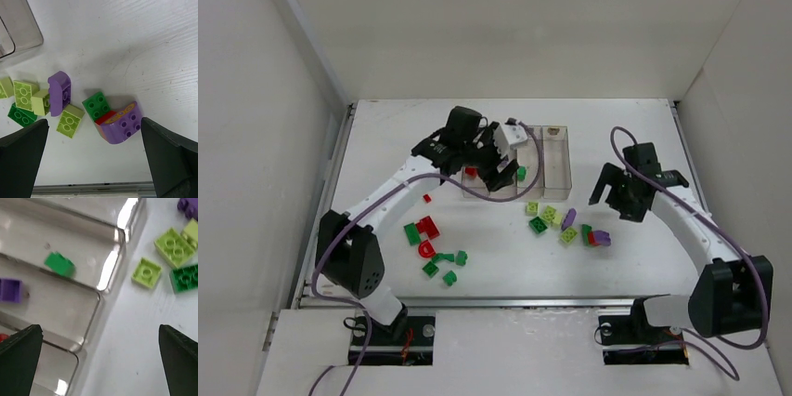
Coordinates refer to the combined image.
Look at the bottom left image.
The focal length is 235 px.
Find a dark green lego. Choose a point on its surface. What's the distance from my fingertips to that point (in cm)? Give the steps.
Where the fingertips would meet: at (98, 329), depth ≈ 14.9 cm
Dark green lego: at (60, 265), depth ≈ 30.8 cm
Forward = object depth − fingertip depth = 30.8 − 14.9 = 15.9 cm
Right of the fingertips ≈ -5.7 cm
Down from the fingertips ≈ -6.7 cm
Straight-line distance = √(forward² + right² + down²) = √(15.9² + (-5.7)² + (-6.7)²) = 18.2 cm
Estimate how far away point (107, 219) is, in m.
0.341
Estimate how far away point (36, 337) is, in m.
0.140
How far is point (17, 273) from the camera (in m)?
0.349
